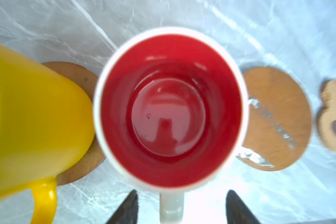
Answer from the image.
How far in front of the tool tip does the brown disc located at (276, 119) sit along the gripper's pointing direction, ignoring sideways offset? 9.0 centimeters
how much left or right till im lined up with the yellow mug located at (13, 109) 6.6 centimeters to the left
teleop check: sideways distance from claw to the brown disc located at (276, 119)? 10.7 centimeters to the right
